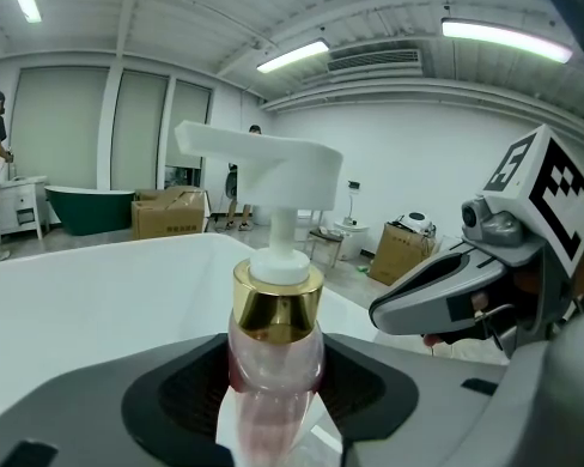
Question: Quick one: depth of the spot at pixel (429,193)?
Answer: 2.325 m or so.

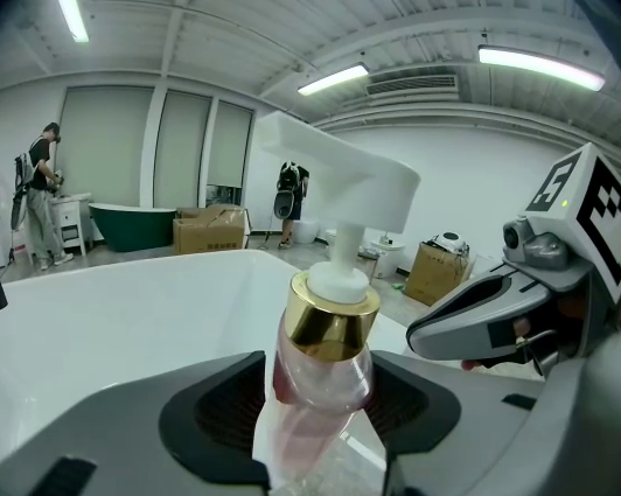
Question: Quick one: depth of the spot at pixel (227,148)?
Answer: 2.992 m or so.

